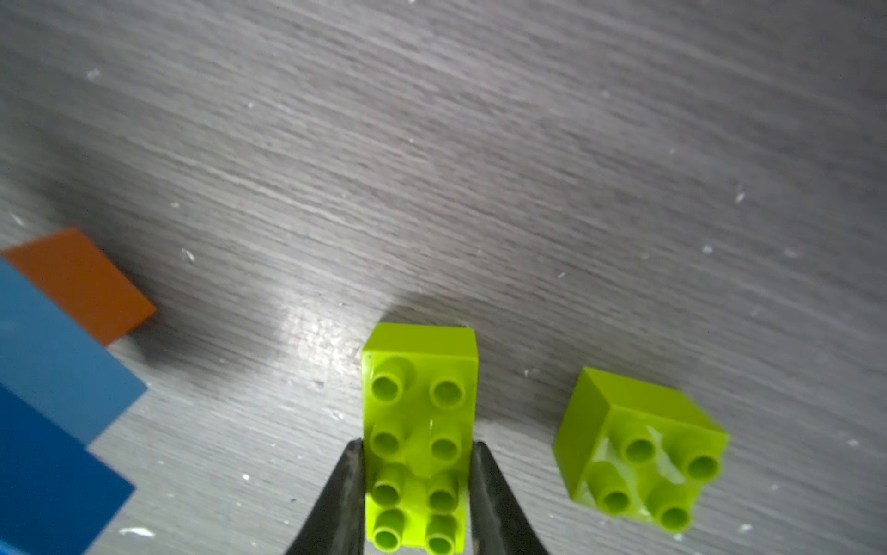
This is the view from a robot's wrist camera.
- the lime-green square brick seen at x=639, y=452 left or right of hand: right
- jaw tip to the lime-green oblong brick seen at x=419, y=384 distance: 3 centimeters
